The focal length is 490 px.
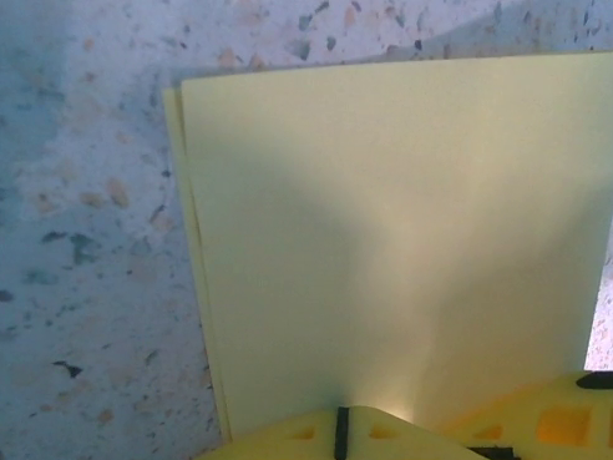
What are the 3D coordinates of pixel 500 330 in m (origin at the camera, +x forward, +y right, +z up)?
(0.106, 0.044, -0.023)

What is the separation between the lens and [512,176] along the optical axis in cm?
9.4

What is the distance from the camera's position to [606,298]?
0.156 m

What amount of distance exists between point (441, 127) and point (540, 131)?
0.028m

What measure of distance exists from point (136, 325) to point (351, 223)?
3.5cm

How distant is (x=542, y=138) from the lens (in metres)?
0.096

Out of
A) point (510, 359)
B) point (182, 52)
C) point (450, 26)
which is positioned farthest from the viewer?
point (510, 359)

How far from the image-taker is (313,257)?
2.93 inches

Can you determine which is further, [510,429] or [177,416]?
[510,429]

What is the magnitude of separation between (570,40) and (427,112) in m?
0.047

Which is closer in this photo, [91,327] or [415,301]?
[91,327]

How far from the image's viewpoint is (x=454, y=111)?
8.2 centimetres

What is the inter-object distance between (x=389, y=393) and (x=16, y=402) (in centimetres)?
6.3

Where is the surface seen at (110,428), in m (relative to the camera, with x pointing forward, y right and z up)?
(0.065, -0.026, -0.026)

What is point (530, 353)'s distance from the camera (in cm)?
11.4

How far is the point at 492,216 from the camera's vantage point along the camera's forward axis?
0.094 m

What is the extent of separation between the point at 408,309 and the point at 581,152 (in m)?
0.057

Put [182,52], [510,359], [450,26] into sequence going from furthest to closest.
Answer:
[510,359]
[450,26]
[182,52]

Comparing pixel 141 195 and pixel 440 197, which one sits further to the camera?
pixel 440 197

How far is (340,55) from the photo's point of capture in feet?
0.227

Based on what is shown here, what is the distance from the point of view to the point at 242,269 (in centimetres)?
6.9

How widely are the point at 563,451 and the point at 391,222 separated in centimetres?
5.2

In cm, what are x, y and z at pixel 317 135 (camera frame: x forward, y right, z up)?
(6.9, 0.2, 1.3)
